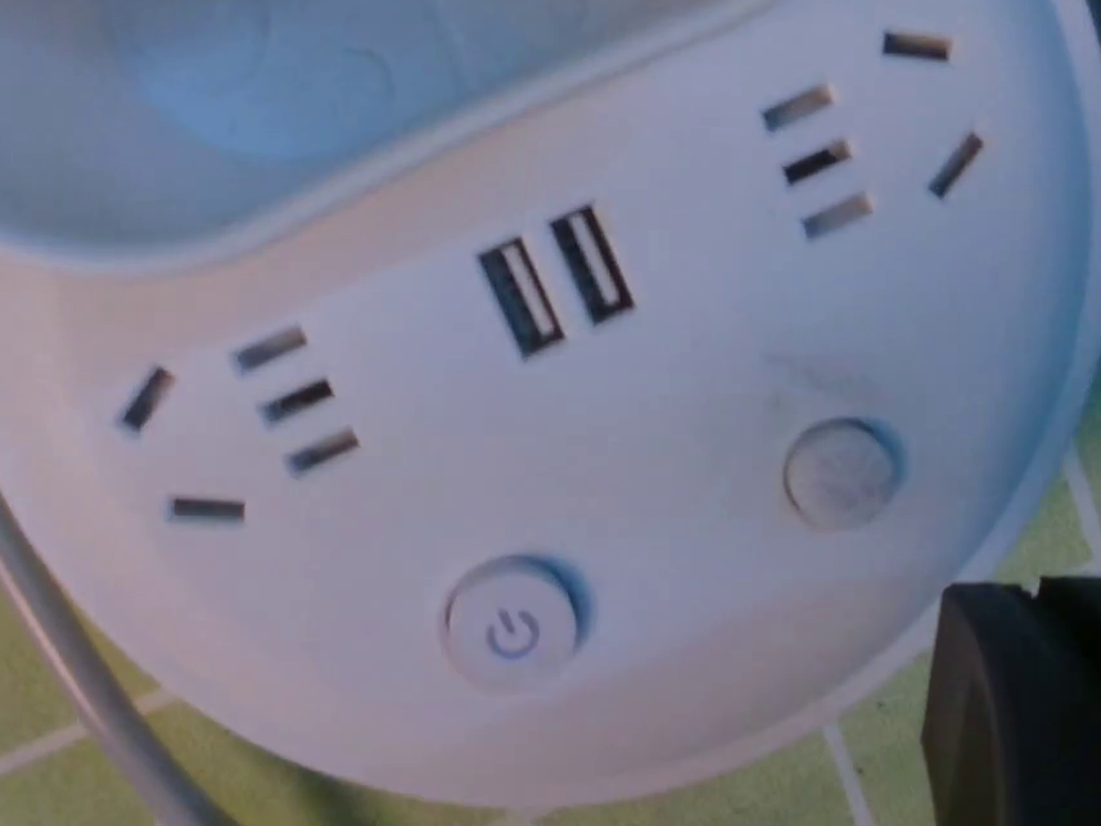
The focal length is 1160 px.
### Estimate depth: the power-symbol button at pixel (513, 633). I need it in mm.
Roughly 139 mm from the viewpoint.

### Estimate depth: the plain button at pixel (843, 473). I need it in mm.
Roughly 139 mm from the viewpoint.

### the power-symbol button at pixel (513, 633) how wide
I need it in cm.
Close to 1.6 cm.

